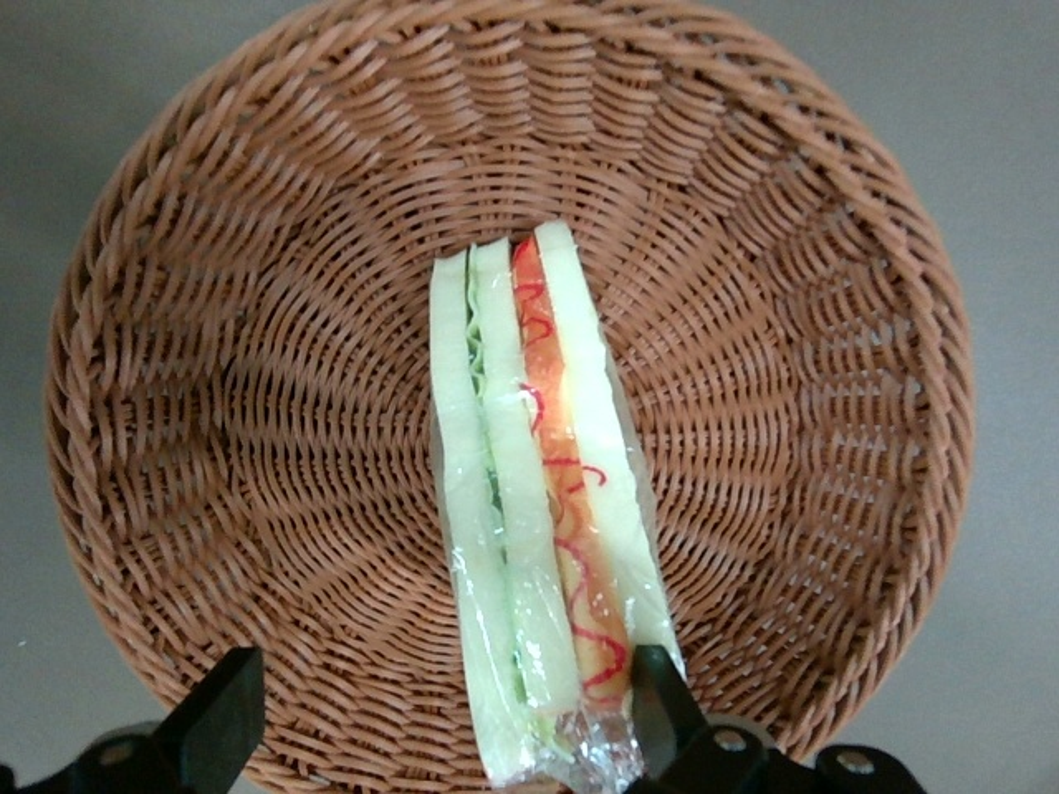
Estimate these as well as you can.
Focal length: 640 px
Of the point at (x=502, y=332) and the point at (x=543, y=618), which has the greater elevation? It's the point at (x=543, y=618).
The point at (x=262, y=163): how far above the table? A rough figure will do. It's 4 cm up.
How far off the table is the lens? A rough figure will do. It's 25 cm up.
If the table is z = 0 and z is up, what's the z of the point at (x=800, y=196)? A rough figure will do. Its height is 4 cm.
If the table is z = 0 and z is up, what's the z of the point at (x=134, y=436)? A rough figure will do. Its height is 4 cm.
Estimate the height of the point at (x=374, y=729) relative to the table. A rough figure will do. It's 3 cm up.
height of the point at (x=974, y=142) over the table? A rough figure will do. It's 0 cm up.
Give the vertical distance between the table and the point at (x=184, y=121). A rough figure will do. Its height is 6 cm.
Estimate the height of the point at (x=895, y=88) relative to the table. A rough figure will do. Its height is 0 cm.
